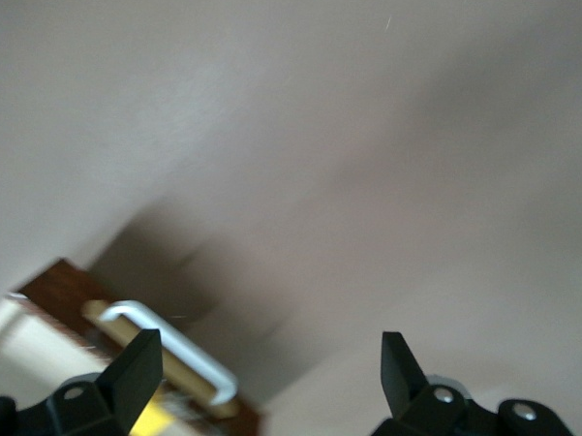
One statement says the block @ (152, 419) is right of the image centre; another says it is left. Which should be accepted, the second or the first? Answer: the second
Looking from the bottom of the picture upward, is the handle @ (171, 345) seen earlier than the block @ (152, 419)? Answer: no
